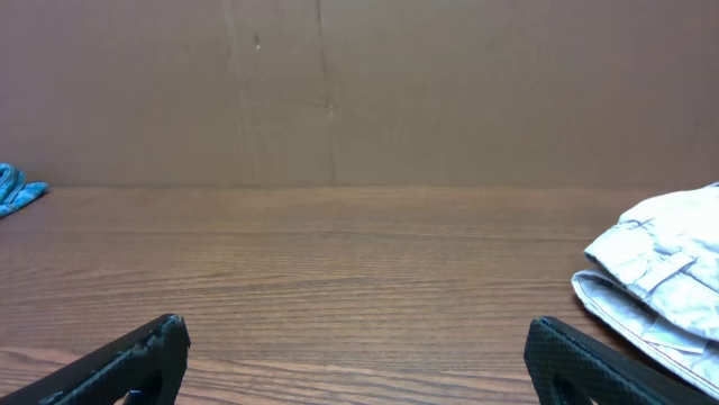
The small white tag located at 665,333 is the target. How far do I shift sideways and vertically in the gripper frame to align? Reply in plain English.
It's 23.7 centimetres right and 13.7 centimetres down.
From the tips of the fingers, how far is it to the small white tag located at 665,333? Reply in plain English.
About 30.8 centimetres straight-line.
